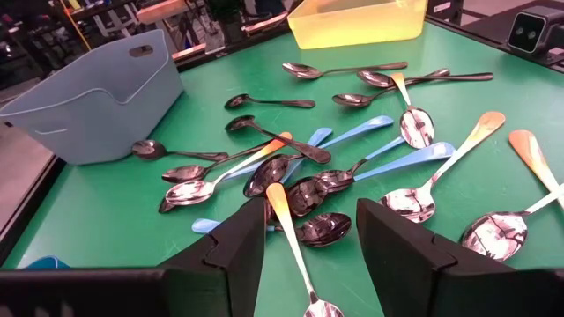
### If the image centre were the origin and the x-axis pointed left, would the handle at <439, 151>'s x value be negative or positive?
negative

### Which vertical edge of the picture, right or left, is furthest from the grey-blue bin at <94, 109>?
right

